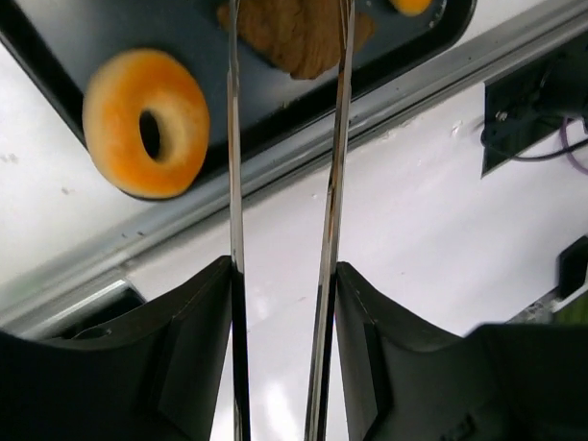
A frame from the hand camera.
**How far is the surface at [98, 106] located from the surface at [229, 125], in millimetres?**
Approximately 102 mm

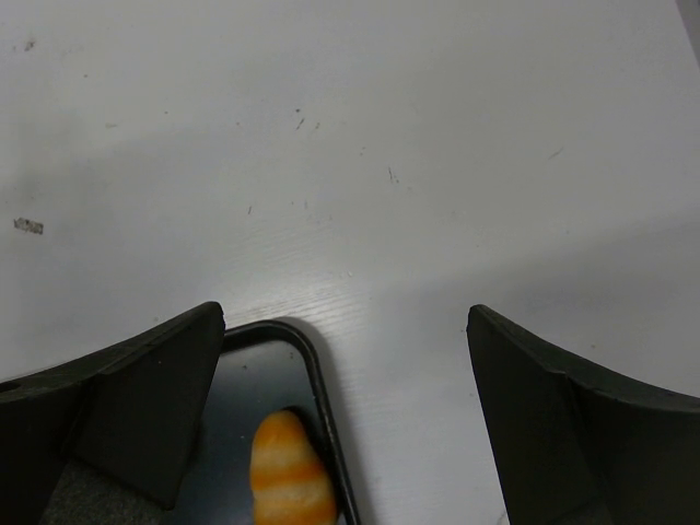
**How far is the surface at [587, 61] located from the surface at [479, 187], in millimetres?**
Approximately 125 mm

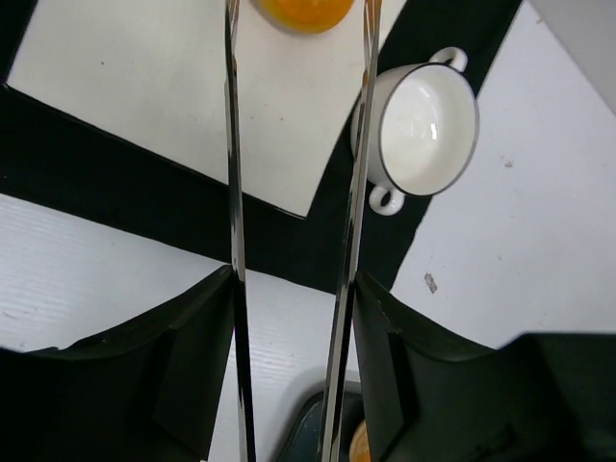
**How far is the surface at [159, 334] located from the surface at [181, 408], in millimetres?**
Approximately 20 mm

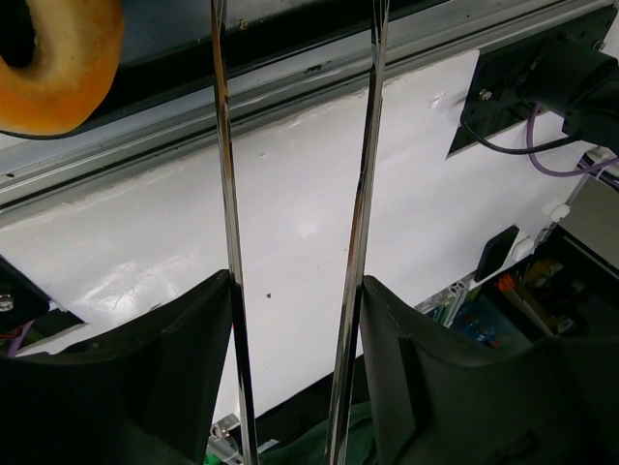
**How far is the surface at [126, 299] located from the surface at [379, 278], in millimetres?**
Approximately 356 mm

